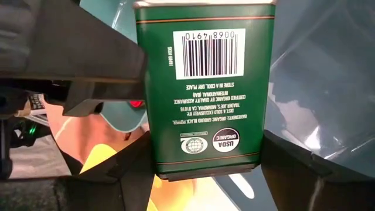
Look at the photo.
Relative to the gripper's current aim, how far over and up or down is the dark green spice tin at x=205, y=88? Round it. Reply in plain English.
Pointing the fingers straight at the dark green spice tin at x=205, y=88 calls for a shift of 0.00 m to the left and 0.03 m up.
